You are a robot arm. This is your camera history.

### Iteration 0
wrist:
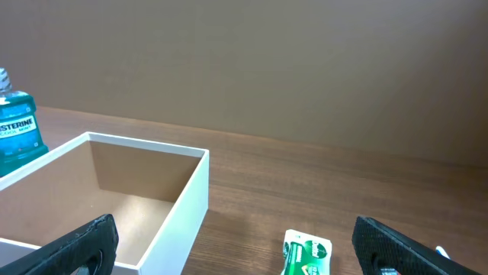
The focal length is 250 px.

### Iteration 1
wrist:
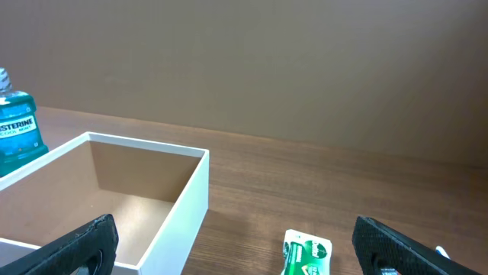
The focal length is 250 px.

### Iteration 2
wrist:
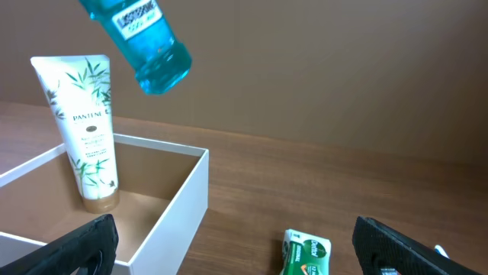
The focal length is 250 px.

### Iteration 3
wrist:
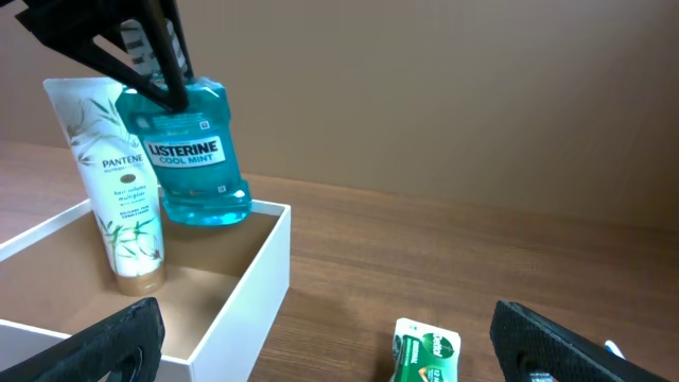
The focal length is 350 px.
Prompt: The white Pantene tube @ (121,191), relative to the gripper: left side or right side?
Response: Left.

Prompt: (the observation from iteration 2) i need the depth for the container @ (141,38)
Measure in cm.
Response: 27.0cm.

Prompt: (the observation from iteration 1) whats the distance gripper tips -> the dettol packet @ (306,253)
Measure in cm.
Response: 22.2cm.

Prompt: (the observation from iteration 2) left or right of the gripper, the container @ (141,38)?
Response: Left.

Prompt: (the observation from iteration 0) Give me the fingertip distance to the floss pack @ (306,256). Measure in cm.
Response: 21.9cm.

